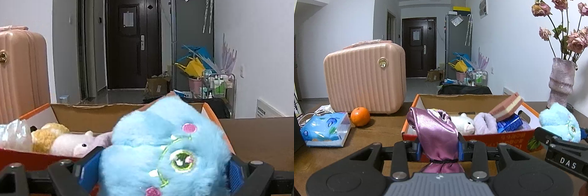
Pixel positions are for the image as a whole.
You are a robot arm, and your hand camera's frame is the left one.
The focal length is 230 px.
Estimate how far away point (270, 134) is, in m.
0.442
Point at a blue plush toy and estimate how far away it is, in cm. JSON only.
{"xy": [164, 160], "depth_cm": 10.8}
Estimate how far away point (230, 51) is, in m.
2.101
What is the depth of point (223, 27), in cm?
231.7
